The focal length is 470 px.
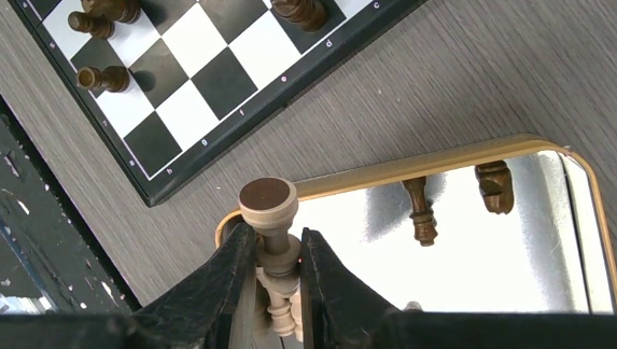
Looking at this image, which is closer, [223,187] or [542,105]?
[542,105]

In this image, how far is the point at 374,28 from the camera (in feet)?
0.830

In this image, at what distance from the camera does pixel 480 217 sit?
0.267 m

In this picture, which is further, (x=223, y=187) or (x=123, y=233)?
(x=123, y=233)

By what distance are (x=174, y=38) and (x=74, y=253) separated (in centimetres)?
18.4

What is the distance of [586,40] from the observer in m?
0.244

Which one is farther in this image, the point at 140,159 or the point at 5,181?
the point at 5,181

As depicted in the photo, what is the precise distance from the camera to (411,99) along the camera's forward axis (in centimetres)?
26.8

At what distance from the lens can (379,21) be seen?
25.1cm

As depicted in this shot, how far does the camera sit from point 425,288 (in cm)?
28.1

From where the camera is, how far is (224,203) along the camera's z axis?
0.307 meters

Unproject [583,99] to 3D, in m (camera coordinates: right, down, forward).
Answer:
(0.143, -0.039, 0.248)

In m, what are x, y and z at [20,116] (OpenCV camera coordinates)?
(-0.215, -0.043, 0.336)

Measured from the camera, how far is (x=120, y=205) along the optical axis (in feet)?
1.075

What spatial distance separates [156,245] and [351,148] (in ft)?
0.509

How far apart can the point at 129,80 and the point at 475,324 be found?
0.967ft

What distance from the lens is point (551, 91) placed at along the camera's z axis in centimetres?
25.1

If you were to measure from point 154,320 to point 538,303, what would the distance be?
25.3 centimetres

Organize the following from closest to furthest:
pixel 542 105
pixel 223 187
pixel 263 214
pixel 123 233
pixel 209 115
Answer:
pixel 263 214
pixel 542 105
pixel 209 115
pixel 223 187
pixel 123 233

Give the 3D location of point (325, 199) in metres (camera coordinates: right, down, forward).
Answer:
(0.010, 0.016, 0.288)

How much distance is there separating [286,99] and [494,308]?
171 mm

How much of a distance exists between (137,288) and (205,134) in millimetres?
135

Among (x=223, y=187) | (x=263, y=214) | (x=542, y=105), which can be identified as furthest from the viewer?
(x=223, y=187)
